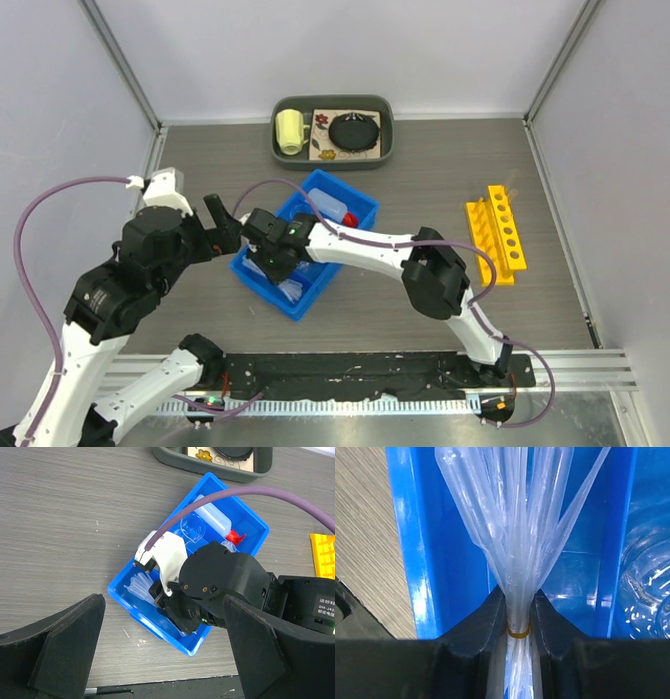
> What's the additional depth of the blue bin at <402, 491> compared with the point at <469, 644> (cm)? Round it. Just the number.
3
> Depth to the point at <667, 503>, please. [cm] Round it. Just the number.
16
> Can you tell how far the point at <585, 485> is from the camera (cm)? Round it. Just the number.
16
